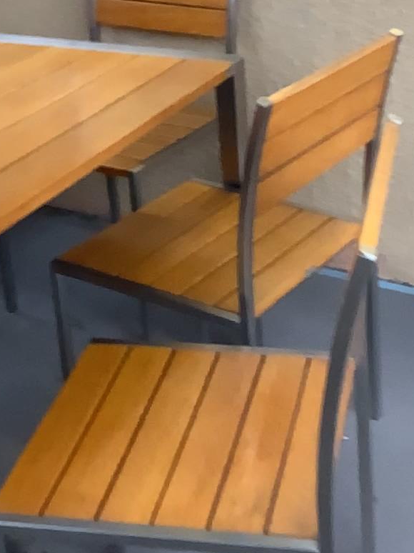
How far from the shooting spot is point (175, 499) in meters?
1.56

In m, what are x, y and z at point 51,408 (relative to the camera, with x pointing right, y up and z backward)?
(-0.23, -0.19, -1.79)

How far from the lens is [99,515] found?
155 centimetres

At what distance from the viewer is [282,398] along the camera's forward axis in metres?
1.75

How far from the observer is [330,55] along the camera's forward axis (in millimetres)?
2773

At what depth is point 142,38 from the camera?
2.97m

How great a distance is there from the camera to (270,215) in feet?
7.03

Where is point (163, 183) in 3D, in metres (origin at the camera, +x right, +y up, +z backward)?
(-0.12, 0.26, -3.22)

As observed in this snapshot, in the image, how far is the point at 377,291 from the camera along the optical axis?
2946 millimetres

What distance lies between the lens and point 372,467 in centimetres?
232

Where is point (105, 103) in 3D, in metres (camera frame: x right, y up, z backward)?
(-0.19, 0.32, -2.12)

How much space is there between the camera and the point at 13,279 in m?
3.15
